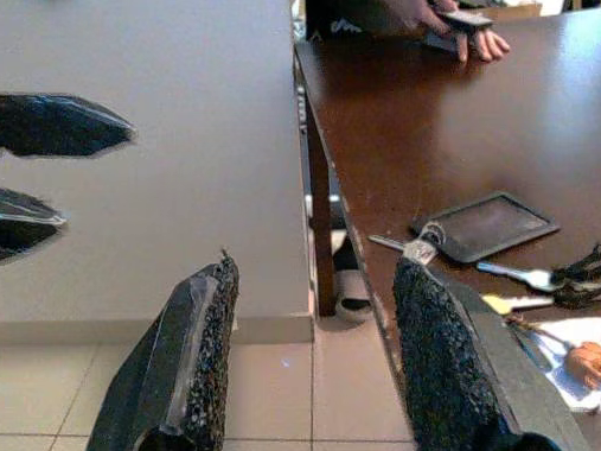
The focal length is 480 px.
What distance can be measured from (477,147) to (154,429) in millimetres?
509

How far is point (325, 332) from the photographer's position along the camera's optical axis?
1.321 m

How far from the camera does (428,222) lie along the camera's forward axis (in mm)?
403

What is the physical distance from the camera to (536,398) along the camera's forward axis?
7.3 centimetres

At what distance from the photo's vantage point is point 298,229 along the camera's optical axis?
1055mm

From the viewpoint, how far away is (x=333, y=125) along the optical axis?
1.980 ft

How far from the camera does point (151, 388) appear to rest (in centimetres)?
7.0

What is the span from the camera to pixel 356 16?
0.898 metres

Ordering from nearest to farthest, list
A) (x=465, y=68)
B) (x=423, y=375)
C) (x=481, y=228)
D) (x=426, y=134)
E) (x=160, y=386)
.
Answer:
(x=160, y=386) → (x=423, y=375) → (x=481, y=228) → (x=426, y=134) → (x=465, y=68)

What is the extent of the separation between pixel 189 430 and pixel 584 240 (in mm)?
383

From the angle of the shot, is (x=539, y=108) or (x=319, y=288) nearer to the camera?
(x=539, y=108)

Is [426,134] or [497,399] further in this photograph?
[426,134]

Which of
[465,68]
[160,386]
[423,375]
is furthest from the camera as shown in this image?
[465,68]

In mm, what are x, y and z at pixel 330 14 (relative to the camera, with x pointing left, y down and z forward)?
(-56, -405, 915)

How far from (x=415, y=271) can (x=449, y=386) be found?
2.9 cm

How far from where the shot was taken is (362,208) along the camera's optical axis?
0.437m

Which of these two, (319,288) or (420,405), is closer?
(420,405)

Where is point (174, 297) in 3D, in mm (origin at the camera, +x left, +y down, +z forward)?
(24, 13, 88)

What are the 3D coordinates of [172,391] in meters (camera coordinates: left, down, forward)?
(0.019, 0.025, 0.070)

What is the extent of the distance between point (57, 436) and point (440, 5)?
1.211 m

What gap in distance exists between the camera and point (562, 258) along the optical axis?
1.178 feet

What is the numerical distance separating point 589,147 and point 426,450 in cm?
49.8

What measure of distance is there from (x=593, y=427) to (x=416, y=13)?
670mm
